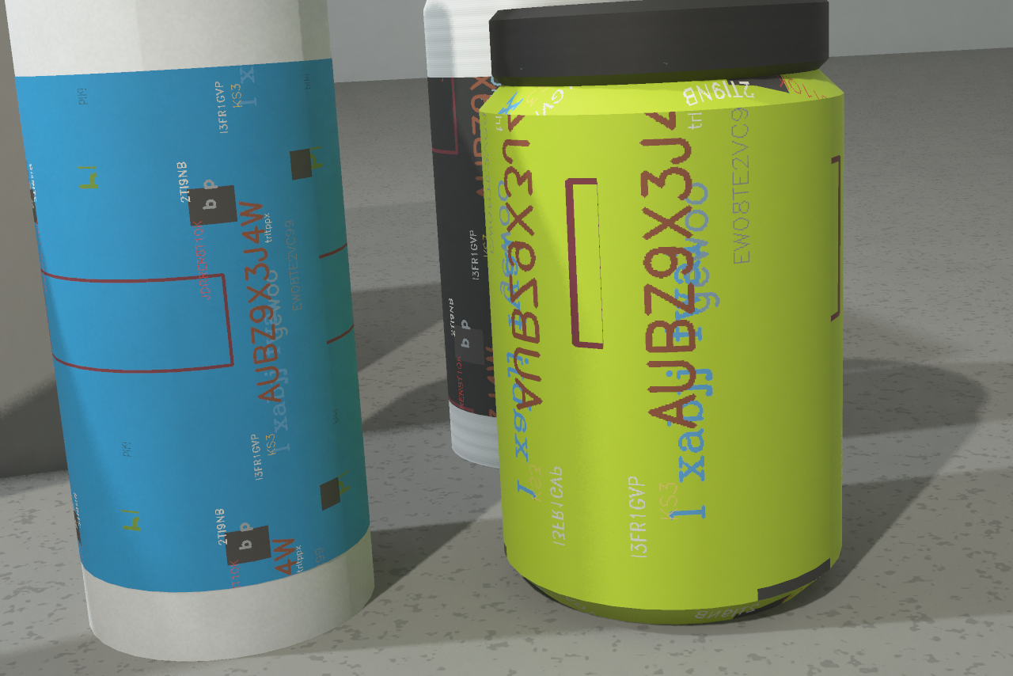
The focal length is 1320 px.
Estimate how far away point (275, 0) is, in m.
0.247
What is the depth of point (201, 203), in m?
0.245
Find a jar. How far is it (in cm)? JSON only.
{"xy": [666, 302], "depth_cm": 24.8}
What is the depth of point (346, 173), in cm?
119.6
